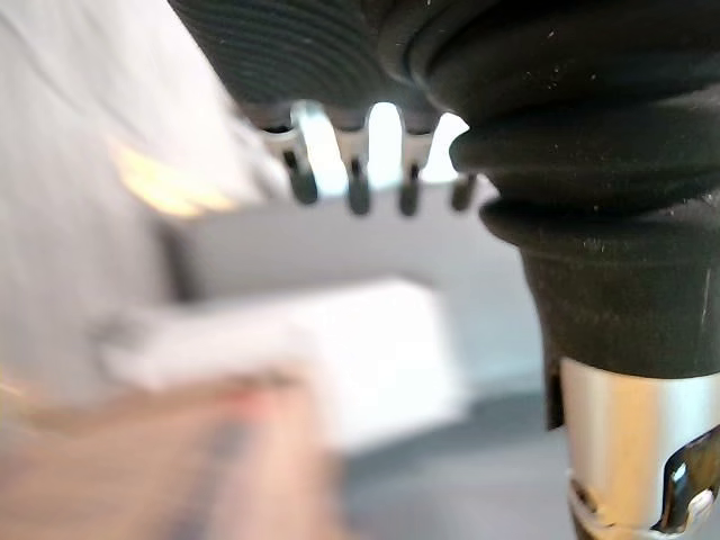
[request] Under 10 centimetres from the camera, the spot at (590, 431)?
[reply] Yes.
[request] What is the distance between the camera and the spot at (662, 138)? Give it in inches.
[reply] 1.7 inches.
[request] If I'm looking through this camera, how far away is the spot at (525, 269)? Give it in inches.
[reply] 2.7 inches.
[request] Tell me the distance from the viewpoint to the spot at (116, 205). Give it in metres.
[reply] 0.767 metres.
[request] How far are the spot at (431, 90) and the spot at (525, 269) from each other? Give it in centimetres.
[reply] 4.1 centimetres.
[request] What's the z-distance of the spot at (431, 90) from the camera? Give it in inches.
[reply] 2.7 inches.
